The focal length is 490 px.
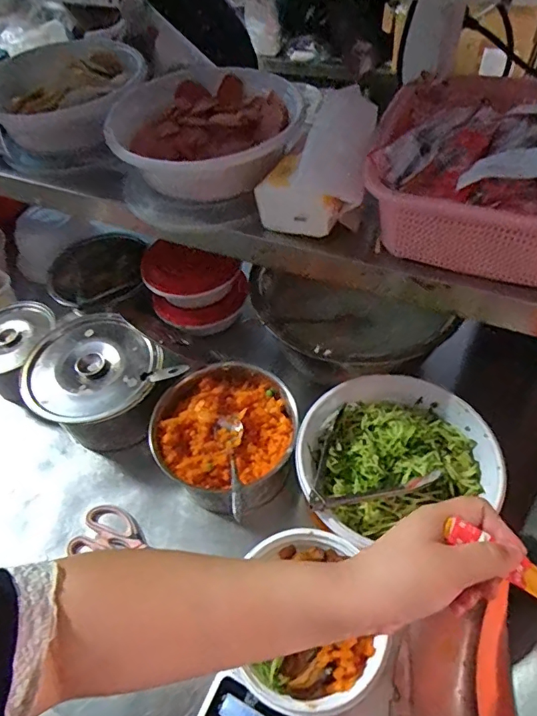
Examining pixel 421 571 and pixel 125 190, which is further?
pixel 125 190

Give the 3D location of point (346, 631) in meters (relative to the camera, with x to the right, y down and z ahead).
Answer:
(0.052, 0.182, 0.326)

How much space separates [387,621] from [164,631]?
15.0 cm

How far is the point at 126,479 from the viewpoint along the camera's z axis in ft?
2.406

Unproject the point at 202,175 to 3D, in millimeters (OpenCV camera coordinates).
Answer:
(-74, -206, 552)

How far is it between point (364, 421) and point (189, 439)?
0.790 ft

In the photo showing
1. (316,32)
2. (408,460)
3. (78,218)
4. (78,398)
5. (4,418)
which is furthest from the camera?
(316,32)

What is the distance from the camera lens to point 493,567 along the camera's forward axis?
1.090 feet

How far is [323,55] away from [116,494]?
190.8 centimetres

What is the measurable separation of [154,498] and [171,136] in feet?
1.608

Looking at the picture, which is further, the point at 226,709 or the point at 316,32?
the point at 316,32

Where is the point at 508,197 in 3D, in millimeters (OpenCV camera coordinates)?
(216, -144, 440)

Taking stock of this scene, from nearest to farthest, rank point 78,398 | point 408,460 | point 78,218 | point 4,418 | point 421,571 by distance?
point 421,571 → point 408,460 → point 78,398 → point 78,218 → point 4,418

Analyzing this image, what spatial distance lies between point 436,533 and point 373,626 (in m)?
0.076

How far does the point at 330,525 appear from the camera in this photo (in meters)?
0.557

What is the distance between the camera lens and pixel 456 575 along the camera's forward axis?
0.326 meters

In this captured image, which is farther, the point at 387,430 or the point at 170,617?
the point at 387,430

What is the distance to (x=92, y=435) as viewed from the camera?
2.385 ft

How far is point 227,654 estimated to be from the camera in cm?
33.5

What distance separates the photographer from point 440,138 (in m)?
0.537

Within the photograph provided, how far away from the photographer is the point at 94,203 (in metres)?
0.865

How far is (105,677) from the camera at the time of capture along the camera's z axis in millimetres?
338

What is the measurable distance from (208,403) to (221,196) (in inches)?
10.96
